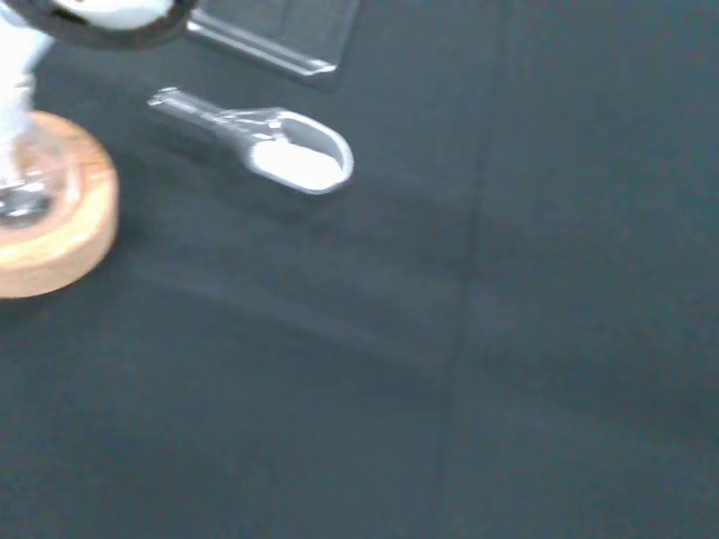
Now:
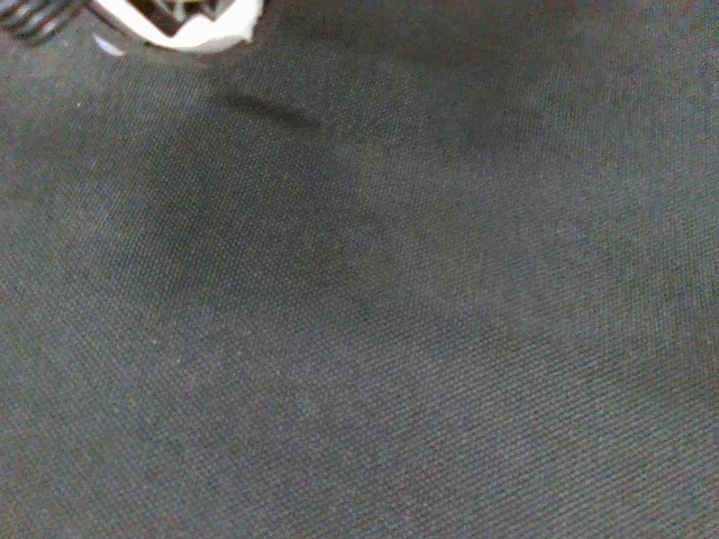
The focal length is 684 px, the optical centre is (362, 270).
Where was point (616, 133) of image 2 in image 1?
[374, 265]
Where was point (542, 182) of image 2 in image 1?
[346, 282]
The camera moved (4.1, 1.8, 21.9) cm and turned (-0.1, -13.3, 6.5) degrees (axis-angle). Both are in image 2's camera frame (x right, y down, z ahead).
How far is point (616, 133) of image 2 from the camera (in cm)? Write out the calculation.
Match in image 1: (374, 265)
Lens distortion: small
Without the rotation = (374, 265) rotated by (0.1, 13.3, -6.5) degrees = (535, 253)
Disparity in y = 253 - 133 = 120 px
Pixels from centre = 253 - 270 = -17 px
Depth = (focal length * move down - pixels from centre * move ahead) / disparity = (684 * 1.8 - (-17) * 21.9) / 120 = (1231.2 - (-372.3)) / 120 = 1603.5 / 120 = 13.4 cm
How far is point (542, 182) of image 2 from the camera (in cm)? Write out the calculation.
Match in image 1: (346, 282)
Lens distortion: small
Without the rotation = (346, 282) rotated by (0.1, 13.3, -6.5) degrees = (508, 274)
Disparity in y = 274 - 182 = 92 px
Pixels from centre = 274 - 270 = 4 px
Depth = (focal length * move down - pixels from centre * move ahead) / disparity = (684 * 1.8 - 4 * 21.9) / 92 = (1231.2 - 87.6) / 92 = 1143.6 / 92 = 12.4 cm
